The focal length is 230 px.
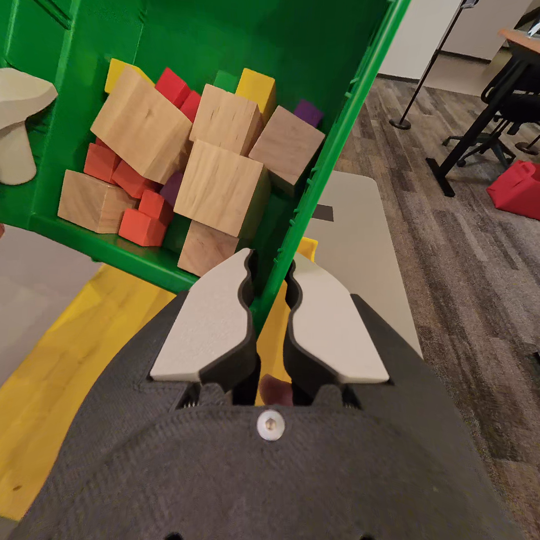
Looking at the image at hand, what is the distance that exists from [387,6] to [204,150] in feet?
0.370

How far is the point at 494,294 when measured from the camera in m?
1.304

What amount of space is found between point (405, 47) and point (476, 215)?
3.187 metres

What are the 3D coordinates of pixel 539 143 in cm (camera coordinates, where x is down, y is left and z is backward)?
(-153.9, -326.1, -274.6)

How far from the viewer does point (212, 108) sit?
0.148m

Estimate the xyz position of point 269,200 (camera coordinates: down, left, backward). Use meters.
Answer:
(-0.053, 0.000, -0.173)

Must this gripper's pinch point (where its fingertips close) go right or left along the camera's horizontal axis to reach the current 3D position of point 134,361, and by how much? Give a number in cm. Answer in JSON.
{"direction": "left", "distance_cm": 4.0}

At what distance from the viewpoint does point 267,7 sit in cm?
15.9

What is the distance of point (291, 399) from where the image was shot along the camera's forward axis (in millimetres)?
194

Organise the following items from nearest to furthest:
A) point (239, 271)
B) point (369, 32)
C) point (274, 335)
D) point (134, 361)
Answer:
point (134, 361)
point (239, 271)
point (369, 32)
point (274, 335)

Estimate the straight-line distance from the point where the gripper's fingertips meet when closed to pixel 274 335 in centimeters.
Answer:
19.6

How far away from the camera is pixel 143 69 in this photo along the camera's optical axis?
181 mm

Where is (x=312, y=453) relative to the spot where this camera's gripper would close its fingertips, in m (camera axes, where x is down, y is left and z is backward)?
(0.046, -0.008, 0.098)

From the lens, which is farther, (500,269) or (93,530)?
(500,269)

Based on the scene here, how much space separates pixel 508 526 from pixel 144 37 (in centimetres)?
30.4

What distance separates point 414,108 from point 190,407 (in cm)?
409.0

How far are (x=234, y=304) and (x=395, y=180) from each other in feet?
7.285

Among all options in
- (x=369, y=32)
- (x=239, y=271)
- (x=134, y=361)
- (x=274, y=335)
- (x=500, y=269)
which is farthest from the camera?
(x=500, y=269)

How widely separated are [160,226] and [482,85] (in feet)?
20.667

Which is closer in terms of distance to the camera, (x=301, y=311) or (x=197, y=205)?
(x=301, y=311)

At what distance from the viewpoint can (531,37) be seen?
53.45 inches

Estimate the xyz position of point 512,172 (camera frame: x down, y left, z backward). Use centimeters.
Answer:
(-76.2, -189.8, -177.7)

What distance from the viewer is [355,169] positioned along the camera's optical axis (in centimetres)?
191.0

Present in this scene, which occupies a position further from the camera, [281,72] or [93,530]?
[281,72]

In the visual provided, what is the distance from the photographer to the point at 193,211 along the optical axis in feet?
0.487

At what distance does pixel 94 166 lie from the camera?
6.83 inches

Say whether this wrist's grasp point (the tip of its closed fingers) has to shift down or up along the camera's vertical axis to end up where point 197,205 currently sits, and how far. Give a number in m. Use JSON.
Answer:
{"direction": "up", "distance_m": 0.032}
